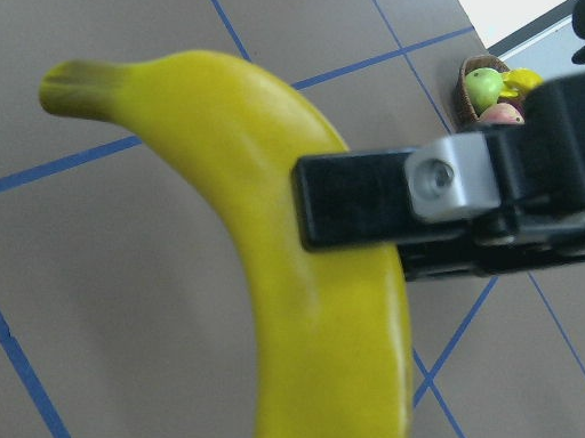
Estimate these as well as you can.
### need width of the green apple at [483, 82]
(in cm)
About 6.4 centimetres.

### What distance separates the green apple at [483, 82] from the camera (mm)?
About 952 millimetres.

